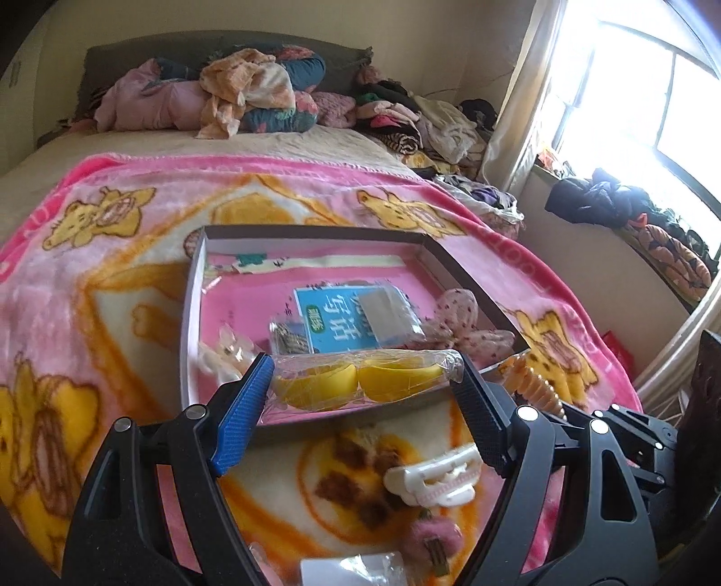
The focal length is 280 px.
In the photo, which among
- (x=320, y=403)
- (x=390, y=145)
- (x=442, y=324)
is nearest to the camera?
(x=320, y=403)

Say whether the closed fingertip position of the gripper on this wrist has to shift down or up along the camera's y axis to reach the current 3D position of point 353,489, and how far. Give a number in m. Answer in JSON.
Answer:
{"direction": "down", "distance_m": 0.096}

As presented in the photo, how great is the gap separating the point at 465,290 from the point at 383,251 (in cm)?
14.2

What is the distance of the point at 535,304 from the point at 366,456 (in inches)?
14.49

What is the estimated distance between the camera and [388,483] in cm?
14.8

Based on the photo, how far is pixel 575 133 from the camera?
1.504 metres

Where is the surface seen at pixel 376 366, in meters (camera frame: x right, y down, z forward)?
(0.007, 0.031, 0.106)

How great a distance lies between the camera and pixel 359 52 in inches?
58.54

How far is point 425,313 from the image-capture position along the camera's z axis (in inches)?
11.98

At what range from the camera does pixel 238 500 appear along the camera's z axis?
11.8 centimetres

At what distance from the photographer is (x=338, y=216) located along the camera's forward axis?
0.463m

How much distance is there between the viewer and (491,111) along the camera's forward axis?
5.324ft

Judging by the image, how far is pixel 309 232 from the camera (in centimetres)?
32.7

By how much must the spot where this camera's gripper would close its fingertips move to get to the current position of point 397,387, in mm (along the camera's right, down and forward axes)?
(15, 4, -29)

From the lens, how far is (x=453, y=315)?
265 millimetres

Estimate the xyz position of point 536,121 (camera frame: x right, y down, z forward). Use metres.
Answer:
(1.129, -1.056, 1.271)

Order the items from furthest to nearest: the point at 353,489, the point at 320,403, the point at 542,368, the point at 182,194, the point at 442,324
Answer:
the point at 182,194
the point at 542,368
the point at 442,324
the point at 353,489
the point at 320,403

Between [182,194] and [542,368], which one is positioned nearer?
[542,368]

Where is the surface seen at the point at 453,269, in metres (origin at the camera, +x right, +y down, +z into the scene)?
(0.122, -0.023, 0.350)

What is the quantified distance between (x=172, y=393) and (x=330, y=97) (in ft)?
5.658

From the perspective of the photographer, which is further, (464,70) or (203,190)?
(464,70)

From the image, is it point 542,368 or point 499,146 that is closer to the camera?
point 542,368

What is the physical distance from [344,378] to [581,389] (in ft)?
1.172

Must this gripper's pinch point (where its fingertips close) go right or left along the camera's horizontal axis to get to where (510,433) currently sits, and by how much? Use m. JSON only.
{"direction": "right", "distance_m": 0.045}

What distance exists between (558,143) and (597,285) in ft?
4.697

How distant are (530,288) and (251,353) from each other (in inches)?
18.12

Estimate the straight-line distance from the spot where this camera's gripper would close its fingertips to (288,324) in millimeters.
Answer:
106
